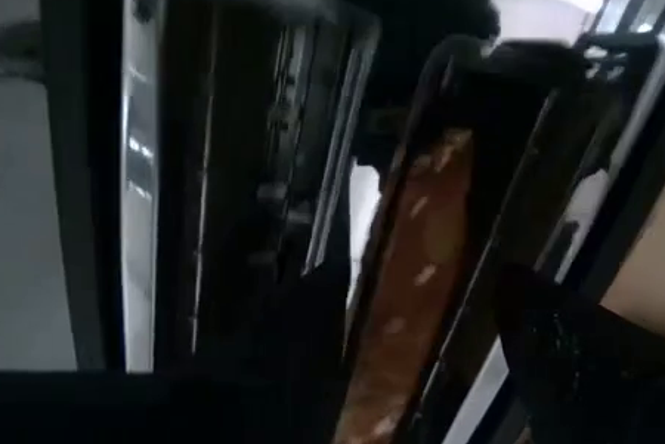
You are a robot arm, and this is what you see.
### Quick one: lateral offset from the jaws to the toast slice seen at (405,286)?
0.2 inches to the left

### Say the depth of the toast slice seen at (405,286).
about 4.0 inches

